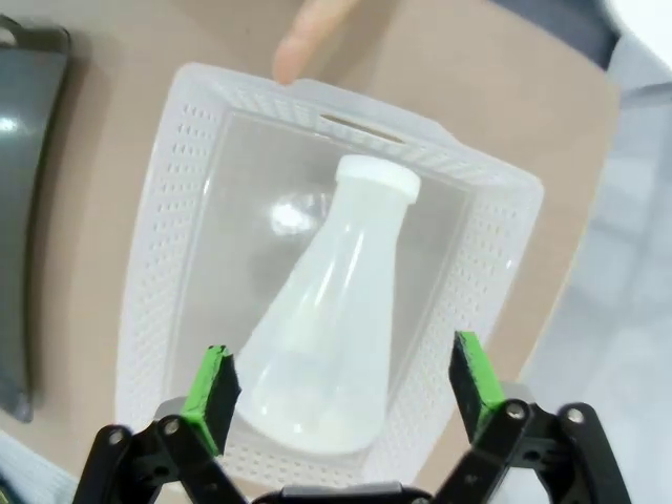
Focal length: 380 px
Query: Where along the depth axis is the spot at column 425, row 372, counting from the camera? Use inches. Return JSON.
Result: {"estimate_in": 10.4}
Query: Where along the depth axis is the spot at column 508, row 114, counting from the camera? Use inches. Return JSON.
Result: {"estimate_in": 10.2}
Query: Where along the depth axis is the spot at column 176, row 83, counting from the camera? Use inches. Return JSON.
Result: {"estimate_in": 7.0}
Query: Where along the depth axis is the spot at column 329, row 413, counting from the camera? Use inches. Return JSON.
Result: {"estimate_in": 8.1}
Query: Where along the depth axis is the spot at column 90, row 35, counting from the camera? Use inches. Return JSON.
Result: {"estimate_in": 9.1}
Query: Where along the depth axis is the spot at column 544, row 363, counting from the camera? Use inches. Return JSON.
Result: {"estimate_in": 43.5}
